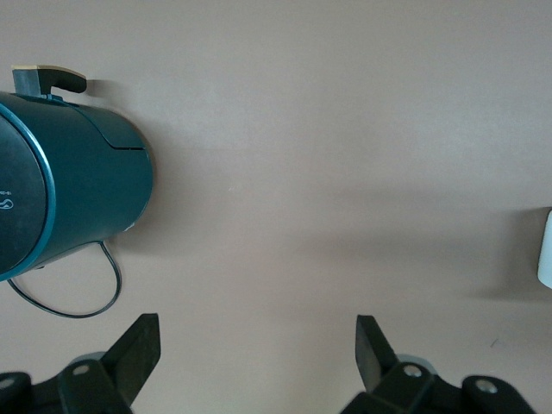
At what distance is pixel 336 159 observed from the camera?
0.58 metres

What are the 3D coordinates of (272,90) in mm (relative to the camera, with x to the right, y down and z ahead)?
(-10, -202, 563)

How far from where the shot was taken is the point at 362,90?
558mm

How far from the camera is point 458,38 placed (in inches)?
21.20

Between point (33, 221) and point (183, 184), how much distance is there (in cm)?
26.8

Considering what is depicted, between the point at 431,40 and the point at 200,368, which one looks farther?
the point at 200,368

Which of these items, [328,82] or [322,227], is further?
[322,227]

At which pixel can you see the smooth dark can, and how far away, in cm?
[77, 190], 38.6 cm

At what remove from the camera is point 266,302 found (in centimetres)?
62.8

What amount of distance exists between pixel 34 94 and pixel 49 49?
16.5cm

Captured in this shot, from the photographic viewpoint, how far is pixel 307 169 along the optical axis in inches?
22.96

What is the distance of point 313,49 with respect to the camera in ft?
1.80

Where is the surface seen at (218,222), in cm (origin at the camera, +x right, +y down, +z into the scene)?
(-10.8, 2.1, 60.5)

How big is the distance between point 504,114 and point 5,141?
69.8 centimetres

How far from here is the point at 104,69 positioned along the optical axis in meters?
0.57

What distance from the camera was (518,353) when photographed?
2.054 feet

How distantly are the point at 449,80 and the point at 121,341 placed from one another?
60.7cm

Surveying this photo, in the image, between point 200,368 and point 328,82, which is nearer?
point 328,82
